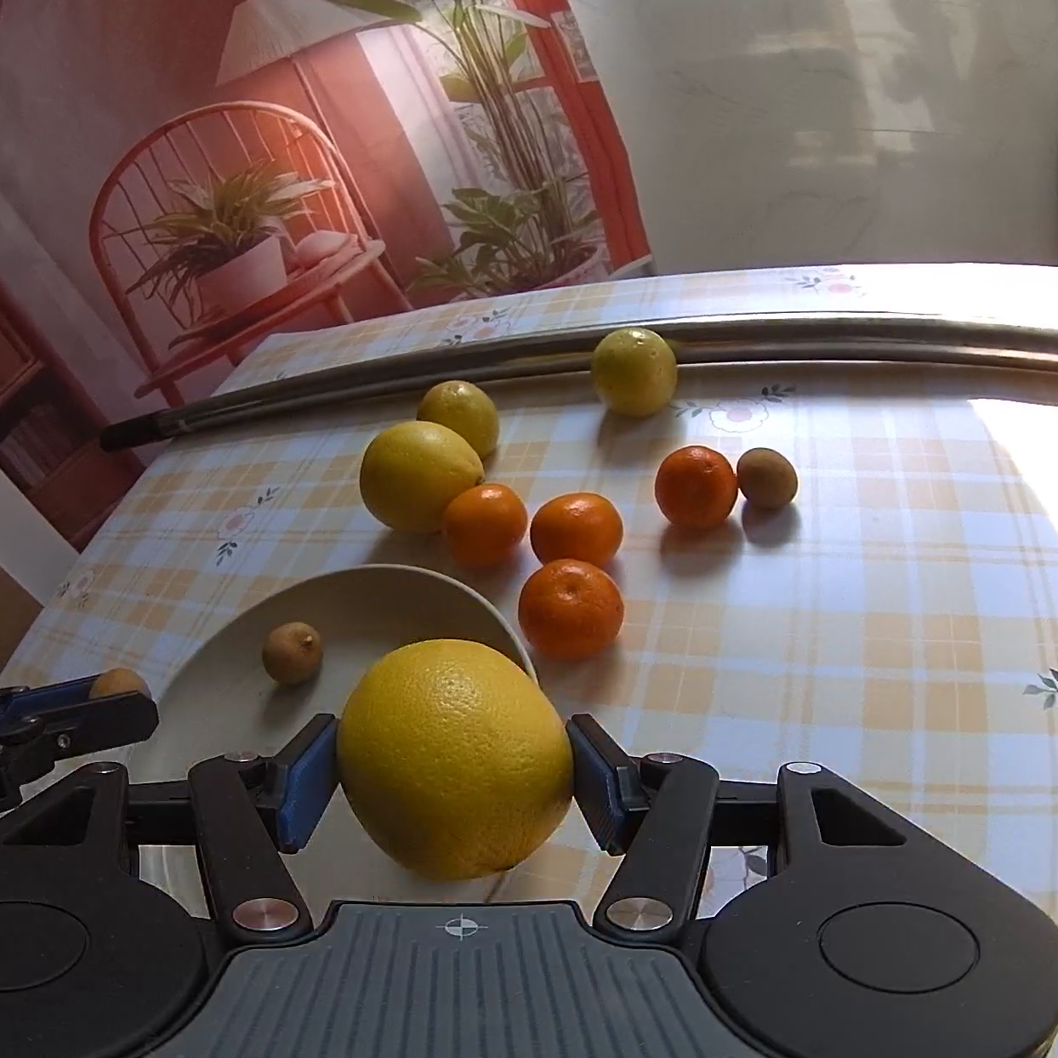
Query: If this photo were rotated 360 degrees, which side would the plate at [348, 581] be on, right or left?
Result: left
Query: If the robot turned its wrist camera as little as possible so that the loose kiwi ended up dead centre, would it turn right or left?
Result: right
